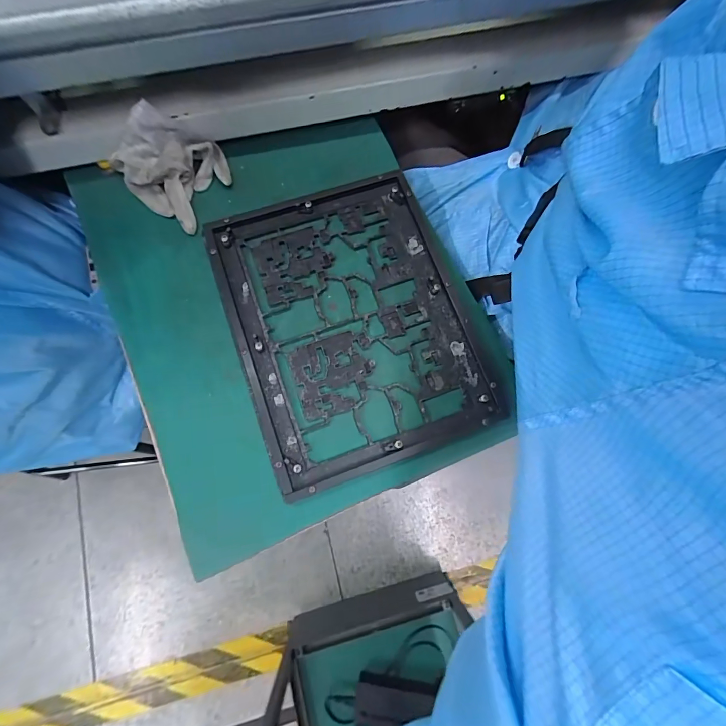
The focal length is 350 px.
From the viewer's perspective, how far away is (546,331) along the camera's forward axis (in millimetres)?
276

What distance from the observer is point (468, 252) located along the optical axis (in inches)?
18.30

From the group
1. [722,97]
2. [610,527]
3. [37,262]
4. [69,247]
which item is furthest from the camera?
[69,247]

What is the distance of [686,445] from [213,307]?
42.6 centimetres

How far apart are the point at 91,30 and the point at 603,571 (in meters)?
0.552

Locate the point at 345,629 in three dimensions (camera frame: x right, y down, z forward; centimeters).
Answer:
(-3.6, 56.1, 74.1)

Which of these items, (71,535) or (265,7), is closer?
(265,7)

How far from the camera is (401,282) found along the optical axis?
43.4cm

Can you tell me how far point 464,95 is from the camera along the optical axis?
482 mm

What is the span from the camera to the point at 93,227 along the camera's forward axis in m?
0.441

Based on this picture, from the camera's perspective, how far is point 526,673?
20.5 centimetres

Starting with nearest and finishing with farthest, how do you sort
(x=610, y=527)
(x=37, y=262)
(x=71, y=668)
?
(x=610, y=527), (x=37, y=262), (x=71, y=668)

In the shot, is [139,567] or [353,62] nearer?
[353,62]

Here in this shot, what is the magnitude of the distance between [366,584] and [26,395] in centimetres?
83.3

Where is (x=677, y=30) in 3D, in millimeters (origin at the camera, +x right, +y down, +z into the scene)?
(176, -186, 198)

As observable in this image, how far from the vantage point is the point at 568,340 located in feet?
0.806

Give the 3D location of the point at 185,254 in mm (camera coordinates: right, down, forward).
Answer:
(-221, -134, 438)

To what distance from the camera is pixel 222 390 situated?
404mm

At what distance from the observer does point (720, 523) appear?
5.60 inches

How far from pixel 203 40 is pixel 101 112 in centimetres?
16.3

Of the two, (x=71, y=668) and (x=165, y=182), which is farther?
(x=71, y=668)

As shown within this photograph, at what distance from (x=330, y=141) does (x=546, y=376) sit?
0.424 m

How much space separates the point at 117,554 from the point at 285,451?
0.892 metres
